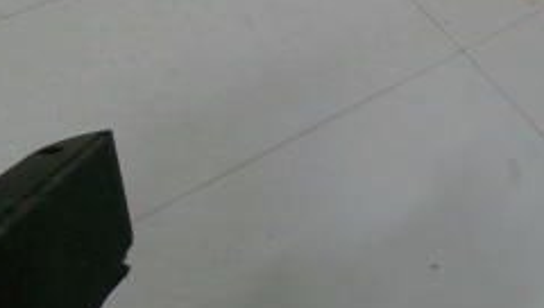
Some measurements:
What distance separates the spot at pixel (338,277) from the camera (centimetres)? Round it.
approximately 13 cm
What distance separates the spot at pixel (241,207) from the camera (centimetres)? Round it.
approximately 15 cm
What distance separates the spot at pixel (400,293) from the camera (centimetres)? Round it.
approximately 13 cm
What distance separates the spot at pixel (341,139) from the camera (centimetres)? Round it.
approximately 16 cm
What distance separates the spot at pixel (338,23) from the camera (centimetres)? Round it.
approximately 18 cm
